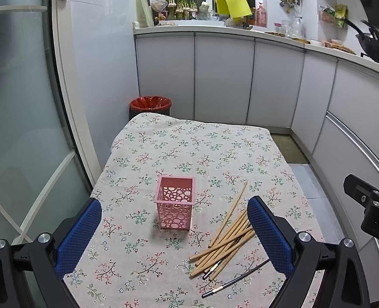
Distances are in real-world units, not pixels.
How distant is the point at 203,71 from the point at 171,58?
234 millimetres

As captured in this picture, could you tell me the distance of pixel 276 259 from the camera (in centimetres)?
7.2

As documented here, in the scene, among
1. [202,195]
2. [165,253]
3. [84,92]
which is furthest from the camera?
[84,92]

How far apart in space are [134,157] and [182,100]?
0.787 metres

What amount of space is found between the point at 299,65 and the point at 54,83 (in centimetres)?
140.7

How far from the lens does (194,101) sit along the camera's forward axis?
4.127ft

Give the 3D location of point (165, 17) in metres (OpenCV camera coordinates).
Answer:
(-0.196, -1.271, 1.330)

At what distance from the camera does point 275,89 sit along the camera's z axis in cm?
115.8

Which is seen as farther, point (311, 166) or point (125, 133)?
point (311, 166)

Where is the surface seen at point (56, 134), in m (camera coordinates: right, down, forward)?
(-0.304, -0.043, 0.336)

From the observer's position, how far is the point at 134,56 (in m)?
1.042

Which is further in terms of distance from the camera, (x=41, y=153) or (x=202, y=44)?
(x=202, y=44)

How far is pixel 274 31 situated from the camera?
1.308m

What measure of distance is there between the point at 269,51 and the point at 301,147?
73.3 cm

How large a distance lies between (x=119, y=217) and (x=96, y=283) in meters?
0.177

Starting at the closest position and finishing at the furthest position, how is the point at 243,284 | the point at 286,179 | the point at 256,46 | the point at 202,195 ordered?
the point at 243,284 → the point at 202,195 → the point at 286,179 → the point at 256,46

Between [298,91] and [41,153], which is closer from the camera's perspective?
[41,153]

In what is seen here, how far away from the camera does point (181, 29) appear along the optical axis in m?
0.955

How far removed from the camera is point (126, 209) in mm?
421

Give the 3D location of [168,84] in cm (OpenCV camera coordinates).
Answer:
(-13.9, -47.8, 119.2)

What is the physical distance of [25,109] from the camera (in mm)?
226

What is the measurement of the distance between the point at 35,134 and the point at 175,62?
40.67 inches

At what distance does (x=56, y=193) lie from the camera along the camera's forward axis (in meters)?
0.324
